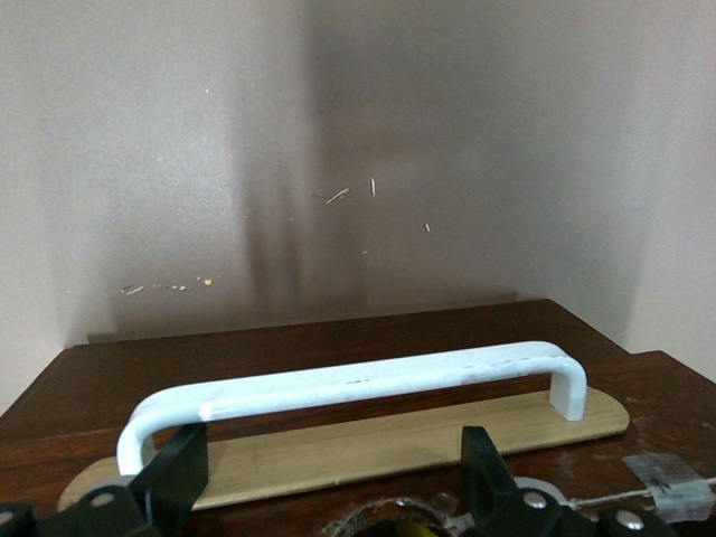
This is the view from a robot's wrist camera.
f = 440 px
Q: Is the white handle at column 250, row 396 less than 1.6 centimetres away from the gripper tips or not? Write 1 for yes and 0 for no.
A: 0
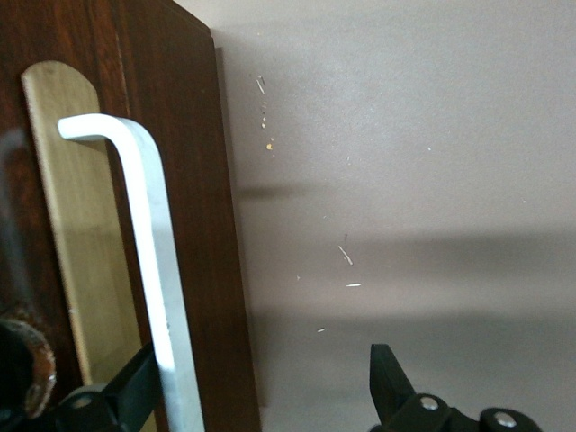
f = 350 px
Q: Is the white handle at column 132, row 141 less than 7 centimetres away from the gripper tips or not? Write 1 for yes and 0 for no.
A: 0
